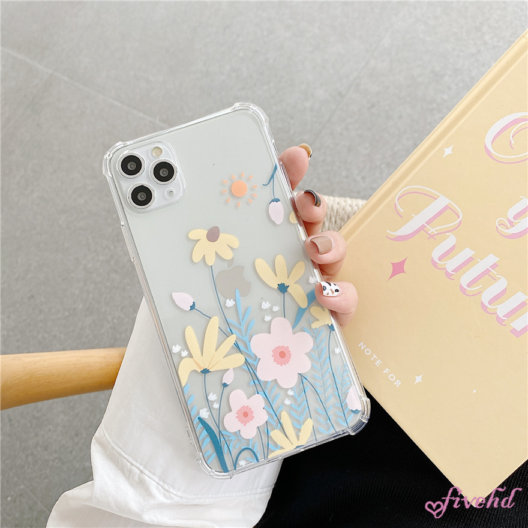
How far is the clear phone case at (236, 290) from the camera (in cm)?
23.6
